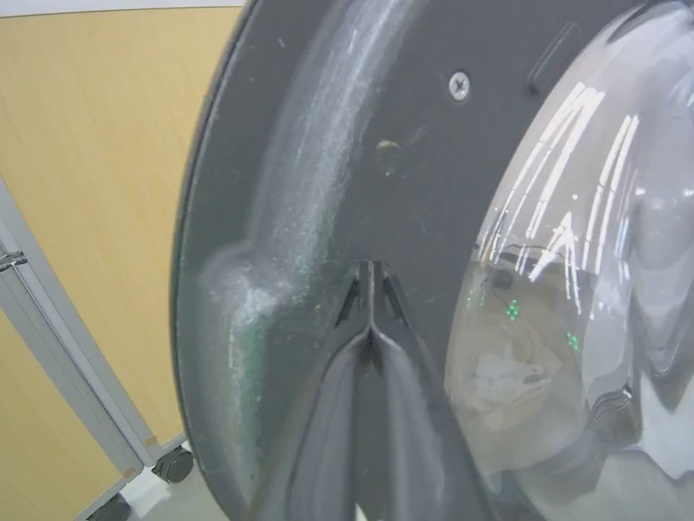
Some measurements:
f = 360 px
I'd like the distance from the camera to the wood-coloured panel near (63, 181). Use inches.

About 17 inches from the camera.

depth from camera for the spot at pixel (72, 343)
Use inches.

It's 20 inches away.

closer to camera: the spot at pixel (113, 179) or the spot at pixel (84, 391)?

Looks like the spot at pixel (113, 179).

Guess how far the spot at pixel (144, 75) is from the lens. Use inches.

Roughly 18 inches from the viewpoint.

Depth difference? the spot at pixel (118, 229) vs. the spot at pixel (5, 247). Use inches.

The spot at pixel (118, 229) is 3 inches farther back.

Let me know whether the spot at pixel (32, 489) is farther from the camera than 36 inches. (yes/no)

no

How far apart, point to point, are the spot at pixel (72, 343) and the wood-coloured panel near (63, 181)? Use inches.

roughly 9 inches

